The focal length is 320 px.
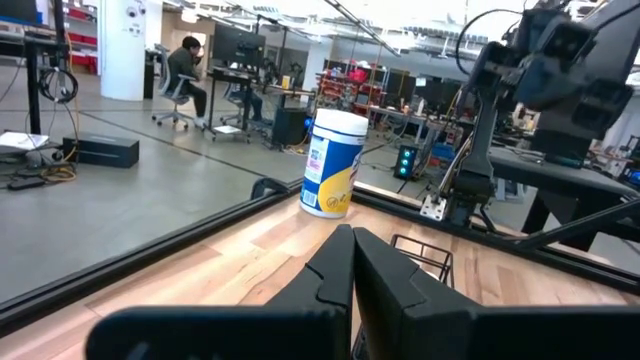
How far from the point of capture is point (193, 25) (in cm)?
513.6

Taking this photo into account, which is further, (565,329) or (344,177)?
(344,177)

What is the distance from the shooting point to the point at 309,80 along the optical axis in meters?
5.088

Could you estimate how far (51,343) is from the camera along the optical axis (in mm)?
294

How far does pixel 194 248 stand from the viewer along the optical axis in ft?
1.520

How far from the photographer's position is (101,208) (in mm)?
2209

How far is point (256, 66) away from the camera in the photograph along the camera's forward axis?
4.278 metres

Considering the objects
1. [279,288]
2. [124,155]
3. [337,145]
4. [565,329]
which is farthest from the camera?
[124,155]

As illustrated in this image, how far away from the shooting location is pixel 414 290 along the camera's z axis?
2.52 inches

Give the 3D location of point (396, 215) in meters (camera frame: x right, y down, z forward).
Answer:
(0.166, 0.073, 0.729)

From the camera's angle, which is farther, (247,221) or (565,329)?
(247,221)

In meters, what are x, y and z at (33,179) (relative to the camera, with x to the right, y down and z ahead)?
(-2.212, -0.028, 2.449)

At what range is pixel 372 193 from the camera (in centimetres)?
81.9

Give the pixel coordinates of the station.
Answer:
[425,262]

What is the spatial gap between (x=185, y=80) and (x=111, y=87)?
1431mm

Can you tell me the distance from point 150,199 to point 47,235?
676 mm

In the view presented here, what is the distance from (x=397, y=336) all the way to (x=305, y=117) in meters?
4.609

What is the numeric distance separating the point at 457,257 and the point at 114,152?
10.696ft
